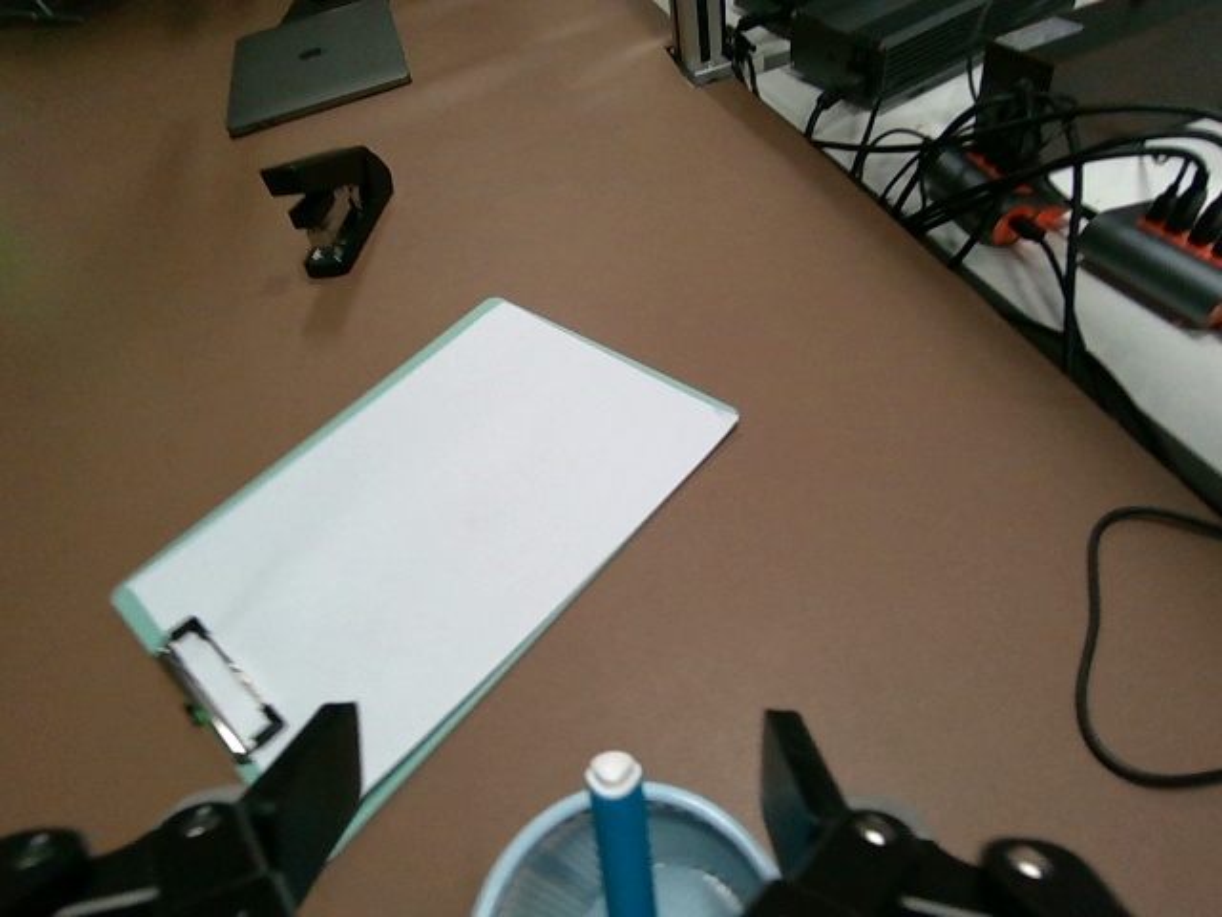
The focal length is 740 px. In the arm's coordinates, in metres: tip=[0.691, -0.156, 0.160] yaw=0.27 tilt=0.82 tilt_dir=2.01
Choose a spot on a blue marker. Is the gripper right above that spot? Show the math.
Blue marker: pixel (613, 774)
Going straight down, the gripper lands at: (602, 785)
Gap right in the image ≈ 0.004 m
Gap up in the image ≈ 0.002 m
Image right, in the arm's axes = (cos(yaw), sin(yaw)) = (cos(0.27), sin(0.27)) = (0.964, 0.267)
Image up, in the arm's axes = (-sin(yaw), cos(yaw)) = (-0.267, 0.964)
Move = gap right × image right + gap up × image up = 0.004 × (0.964, 0.267) + 0.002 × (-0.267, 0.964) = (0.003, 0.003) m
Target = tip + move = (0.691, -0.156) + (0.003, 0.003) = (0.694, -0.153) m
Distance to move = √(0.003² + 0.003²) = 0.004 m
Lined up (within 0.02 m)? 0.004 < 0.02, so yes
